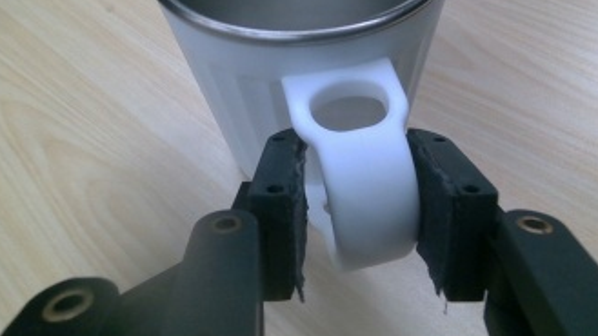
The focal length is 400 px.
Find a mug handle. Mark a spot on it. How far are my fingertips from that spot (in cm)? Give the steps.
Where the fingertips would meet: at (352, 160), depth: about 11.2 cm
Mug handle: at (368, 229), depth: about 8.7 cm
Forward = object depth - fingertip depth = 8.7 - 11.2 = -2.5 cm
Right of the fingertips: about 0.1 cm
Down from the fingertips: about 1.4 cm
Straight-line distance = sqrt(forward^2 + right^2 + down^2) = sqrt((-2.5)^2 + 0.1^2 + 1.4^2) = 2.9 cm
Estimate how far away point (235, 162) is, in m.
0.184
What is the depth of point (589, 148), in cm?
18.4
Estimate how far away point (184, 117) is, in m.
0.203
